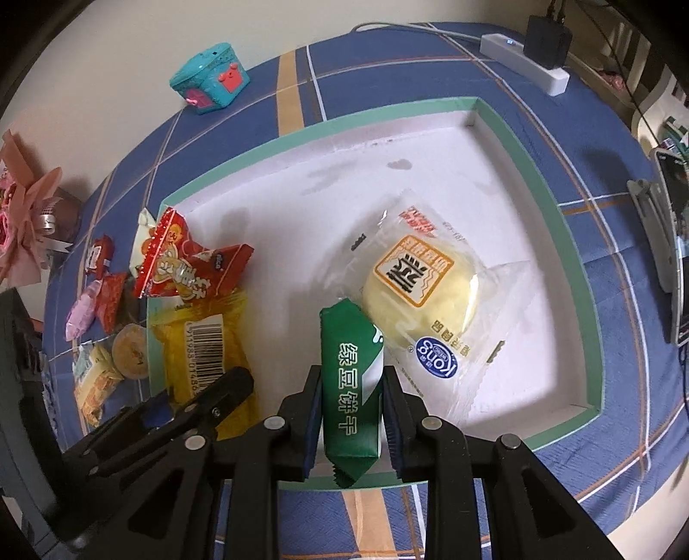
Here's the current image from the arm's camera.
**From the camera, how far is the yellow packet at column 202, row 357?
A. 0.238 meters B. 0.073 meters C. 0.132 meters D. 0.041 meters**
C. 0.132 meters

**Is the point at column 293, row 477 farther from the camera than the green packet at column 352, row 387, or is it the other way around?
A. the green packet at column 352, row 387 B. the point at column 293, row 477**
A. the green packet at column 352, row 387

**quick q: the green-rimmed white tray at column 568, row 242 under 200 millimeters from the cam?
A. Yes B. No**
A. Yes

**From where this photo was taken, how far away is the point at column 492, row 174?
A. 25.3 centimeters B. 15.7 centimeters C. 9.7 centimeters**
B. 15.7 centimeters

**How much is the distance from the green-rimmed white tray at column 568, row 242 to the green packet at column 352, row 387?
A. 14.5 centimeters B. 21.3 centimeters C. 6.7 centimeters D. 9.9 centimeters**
A. 14.5 centimeters

